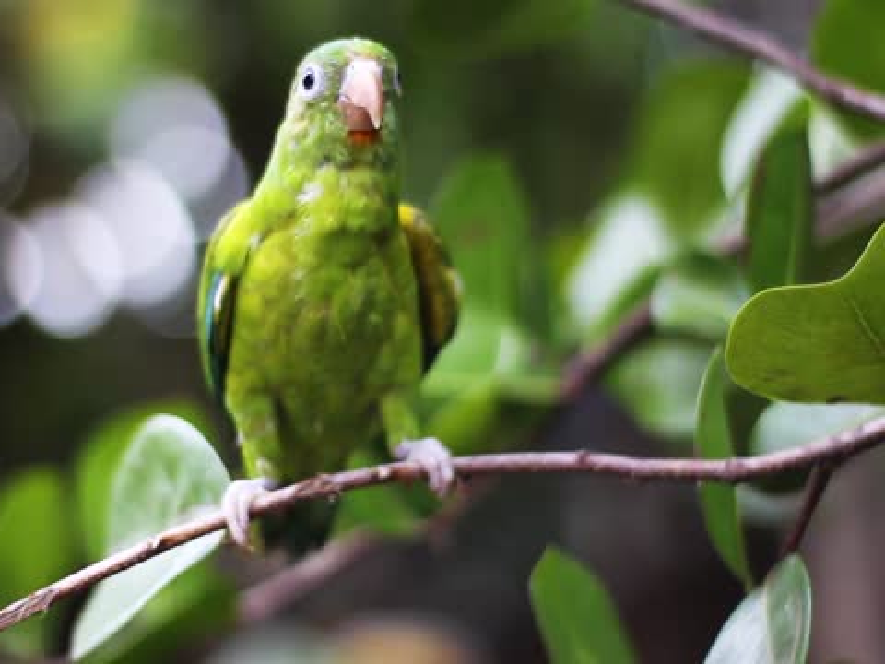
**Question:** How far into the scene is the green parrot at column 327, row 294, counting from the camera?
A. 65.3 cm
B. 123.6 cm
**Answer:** A. 65.3 cm

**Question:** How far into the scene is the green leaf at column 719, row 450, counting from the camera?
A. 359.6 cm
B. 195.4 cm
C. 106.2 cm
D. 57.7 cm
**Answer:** D. 57.7 cm

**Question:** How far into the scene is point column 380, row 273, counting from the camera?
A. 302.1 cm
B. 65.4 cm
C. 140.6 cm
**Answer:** B. 65.4 cm

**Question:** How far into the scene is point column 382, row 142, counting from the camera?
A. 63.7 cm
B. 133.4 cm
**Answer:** A. 63.7 cm

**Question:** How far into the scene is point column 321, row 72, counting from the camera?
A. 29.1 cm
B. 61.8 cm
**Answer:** B. 61.8 cm

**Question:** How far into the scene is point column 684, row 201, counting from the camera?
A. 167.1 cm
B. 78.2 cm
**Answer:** B. 78.2 cm

